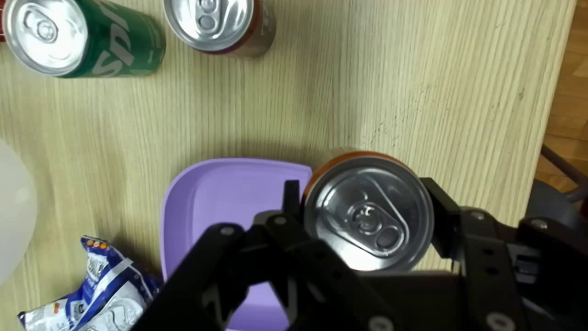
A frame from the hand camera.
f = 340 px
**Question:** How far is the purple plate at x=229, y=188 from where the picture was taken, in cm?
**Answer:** It's about 34 cm away.

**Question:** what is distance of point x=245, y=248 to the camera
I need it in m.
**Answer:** Depth: 0.12 m.

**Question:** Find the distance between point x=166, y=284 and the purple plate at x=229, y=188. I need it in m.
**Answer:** ~0.25 m

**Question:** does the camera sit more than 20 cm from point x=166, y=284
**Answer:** no

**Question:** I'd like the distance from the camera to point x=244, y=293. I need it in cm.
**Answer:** Maybe 12 cm.

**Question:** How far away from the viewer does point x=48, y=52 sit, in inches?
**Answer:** Depth: 8 in.

